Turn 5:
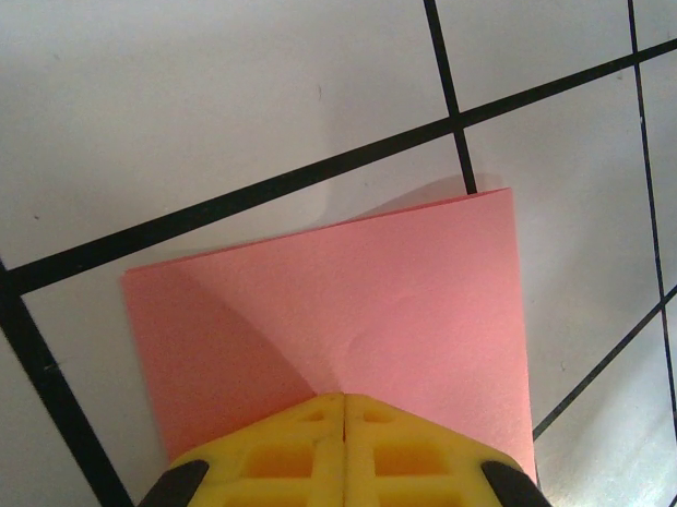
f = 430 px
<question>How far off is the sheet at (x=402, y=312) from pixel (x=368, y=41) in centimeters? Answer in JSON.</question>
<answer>{"estimate_cm": 6.0}</answer>
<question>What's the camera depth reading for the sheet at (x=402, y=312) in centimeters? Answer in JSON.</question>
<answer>{"estimate_cm": 10.0}</answer>
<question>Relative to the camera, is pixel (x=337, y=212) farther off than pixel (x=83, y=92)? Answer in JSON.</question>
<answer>{"estimate": true}</answer>
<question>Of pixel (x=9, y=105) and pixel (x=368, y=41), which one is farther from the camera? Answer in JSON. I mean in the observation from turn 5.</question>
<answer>{"estimate": "pixel (x=368, y=41)"}</answer>
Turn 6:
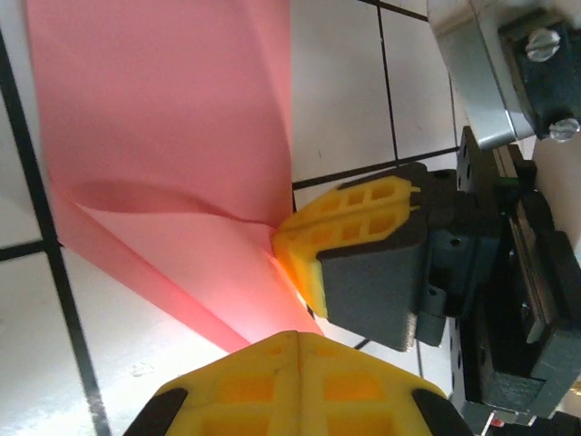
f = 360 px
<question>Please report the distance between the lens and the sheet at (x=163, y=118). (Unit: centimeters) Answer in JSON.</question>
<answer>{"estimate_cm": 13.0}</answer>
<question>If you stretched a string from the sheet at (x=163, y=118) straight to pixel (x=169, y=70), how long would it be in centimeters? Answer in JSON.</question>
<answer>{"estimate_cm": 1.8}</answer>
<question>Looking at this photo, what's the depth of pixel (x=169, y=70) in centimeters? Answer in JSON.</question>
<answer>{"estimate_cm": 13.1}</answer>
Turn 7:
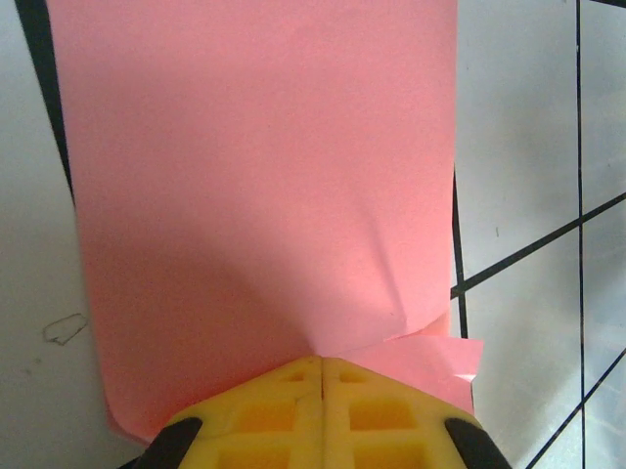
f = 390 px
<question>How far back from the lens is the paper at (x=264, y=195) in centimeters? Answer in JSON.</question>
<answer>{"estimate_cm": 8.4}</answer>
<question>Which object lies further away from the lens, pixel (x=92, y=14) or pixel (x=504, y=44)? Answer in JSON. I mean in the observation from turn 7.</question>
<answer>{"estimate": "pixel (x=504, y=44)"}</answer>
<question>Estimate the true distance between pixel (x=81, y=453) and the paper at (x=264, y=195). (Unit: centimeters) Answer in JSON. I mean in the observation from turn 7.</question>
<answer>{"estimate_cm": 5.8}</answer>
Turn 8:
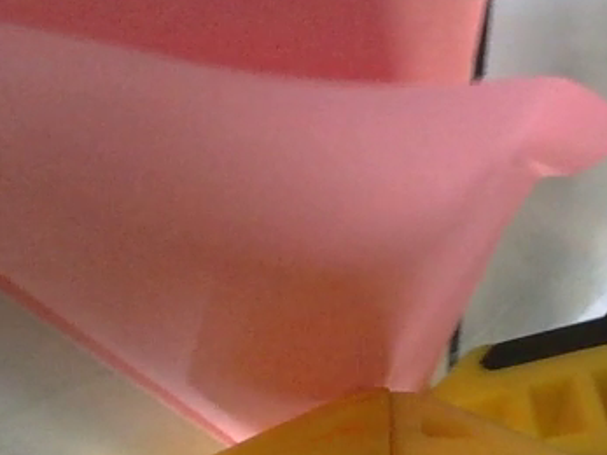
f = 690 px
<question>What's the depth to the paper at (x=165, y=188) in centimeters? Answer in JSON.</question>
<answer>{"estimate_cm": 7.3}</answer>
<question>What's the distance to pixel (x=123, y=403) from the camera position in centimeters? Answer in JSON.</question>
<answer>{"estimate_cm": 8.1}</answer>
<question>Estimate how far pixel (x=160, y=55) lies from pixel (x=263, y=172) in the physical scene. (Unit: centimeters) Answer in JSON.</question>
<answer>{"estimate_cm": 1.9}</answer>
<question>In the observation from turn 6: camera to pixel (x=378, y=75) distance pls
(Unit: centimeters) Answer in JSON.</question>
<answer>{"estimate_cm": 22.4}</answer>
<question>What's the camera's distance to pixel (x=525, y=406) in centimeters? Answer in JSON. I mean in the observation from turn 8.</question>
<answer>{"estimate_cm": 11.2}</answer>
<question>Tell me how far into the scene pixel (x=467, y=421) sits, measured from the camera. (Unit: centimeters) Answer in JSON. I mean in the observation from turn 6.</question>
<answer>{"estimate_cm": 12.0}</answer>
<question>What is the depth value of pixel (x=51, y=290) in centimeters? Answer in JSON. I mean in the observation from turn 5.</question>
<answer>{"estimate_cm": 6.4}</answer>
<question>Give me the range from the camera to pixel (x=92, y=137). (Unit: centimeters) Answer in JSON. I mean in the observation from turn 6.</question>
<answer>{"estimate_cm": 11.4}</answer>
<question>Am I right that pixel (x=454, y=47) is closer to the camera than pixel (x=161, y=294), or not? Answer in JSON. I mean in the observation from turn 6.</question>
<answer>{"estimate": true}</answer>
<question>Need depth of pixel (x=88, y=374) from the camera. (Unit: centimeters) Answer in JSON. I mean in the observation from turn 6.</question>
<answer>{"estimate_cm": 11.3}</answer>
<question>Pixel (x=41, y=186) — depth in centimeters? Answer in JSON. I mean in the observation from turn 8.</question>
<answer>{"estimate_cm": 6.5}</answer>
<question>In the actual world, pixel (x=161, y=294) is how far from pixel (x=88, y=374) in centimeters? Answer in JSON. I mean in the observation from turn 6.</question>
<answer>{"estimate_cm": 3.3}</answer>
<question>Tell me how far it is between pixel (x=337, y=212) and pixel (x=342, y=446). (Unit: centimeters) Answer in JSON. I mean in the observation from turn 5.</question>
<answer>{"estimate_cm": 4.6}</answer>
